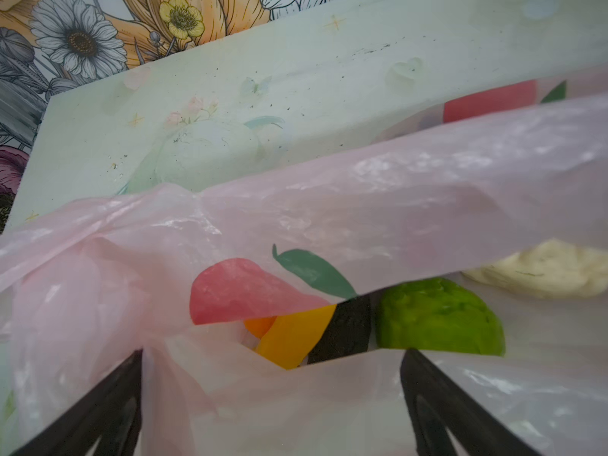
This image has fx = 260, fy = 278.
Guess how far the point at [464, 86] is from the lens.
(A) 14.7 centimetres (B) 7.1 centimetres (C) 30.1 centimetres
C
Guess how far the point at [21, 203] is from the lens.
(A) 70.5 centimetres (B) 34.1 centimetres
B
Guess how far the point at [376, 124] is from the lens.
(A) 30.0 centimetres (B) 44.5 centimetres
A
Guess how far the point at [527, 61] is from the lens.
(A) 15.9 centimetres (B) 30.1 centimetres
B
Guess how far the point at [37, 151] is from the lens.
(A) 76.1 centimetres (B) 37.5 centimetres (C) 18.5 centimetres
B
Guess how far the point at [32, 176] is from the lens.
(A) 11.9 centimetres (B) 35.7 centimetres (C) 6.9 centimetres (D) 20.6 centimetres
B
